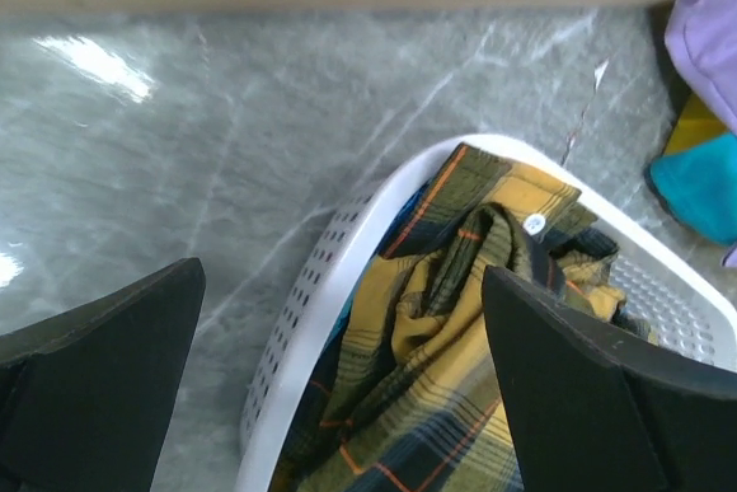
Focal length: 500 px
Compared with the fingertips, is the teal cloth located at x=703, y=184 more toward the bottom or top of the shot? The teal cloth located at x=703, y=184 is closer to the top edge than the fingertips.
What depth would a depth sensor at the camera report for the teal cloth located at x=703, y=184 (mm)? Around 379 millimeters.
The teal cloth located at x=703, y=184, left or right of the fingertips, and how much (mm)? 266 millimeters to the right or so.
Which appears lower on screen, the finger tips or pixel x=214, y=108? In the 2D image, the finger tips appear lower than pixel x=214, y=108.
